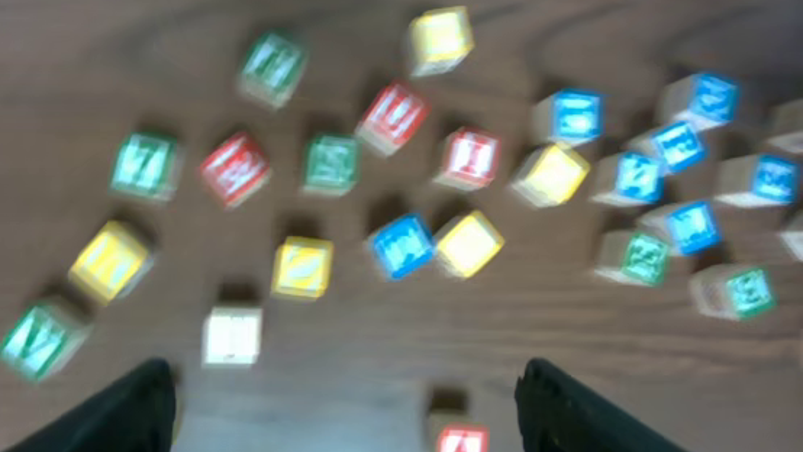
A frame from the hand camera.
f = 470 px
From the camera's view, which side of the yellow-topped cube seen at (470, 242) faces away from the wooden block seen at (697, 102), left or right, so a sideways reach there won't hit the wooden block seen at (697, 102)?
left
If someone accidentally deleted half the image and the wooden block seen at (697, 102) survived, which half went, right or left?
left
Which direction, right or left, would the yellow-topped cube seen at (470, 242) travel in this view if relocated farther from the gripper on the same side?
right
